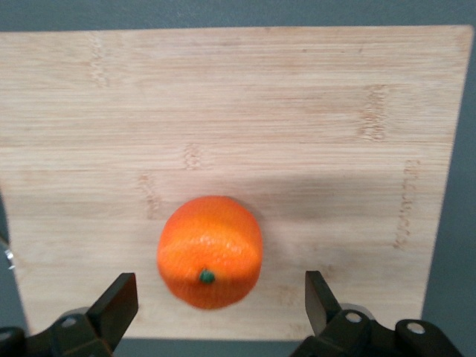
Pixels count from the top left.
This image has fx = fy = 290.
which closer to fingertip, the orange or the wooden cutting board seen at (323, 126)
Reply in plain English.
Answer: Looks like the orange.
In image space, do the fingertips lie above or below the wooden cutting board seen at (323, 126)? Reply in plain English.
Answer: In the image, the fingertips are below the wooden cutting board seen at (323, 126).
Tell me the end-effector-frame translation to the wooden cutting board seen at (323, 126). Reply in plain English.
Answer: It's 0.066 m to the right, 0.096 m up and 0.038 m forward.
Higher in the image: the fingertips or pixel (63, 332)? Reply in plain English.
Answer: The fingertips are higher in the image.
